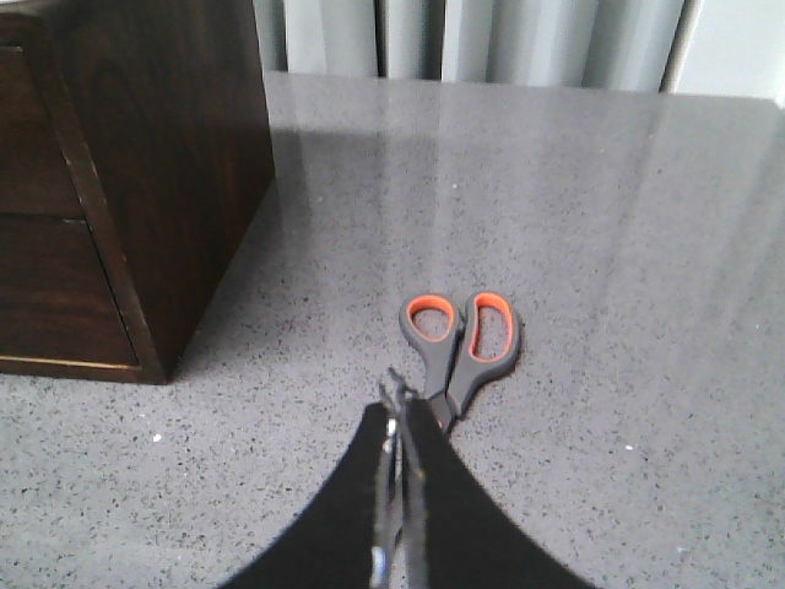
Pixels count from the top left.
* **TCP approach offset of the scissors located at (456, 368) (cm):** 21.4
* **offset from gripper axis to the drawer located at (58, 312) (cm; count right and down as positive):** [-17.6, 5.6]
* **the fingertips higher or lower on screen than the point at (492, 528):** higher
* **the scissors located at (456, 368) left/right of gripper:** right
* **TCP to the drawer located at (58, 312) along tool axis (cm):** 19.6
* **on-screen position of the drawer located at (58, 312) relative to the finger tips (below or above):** above
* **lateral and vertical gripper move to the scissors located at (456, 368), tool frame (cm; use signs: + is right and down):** [3.8, 10.2]
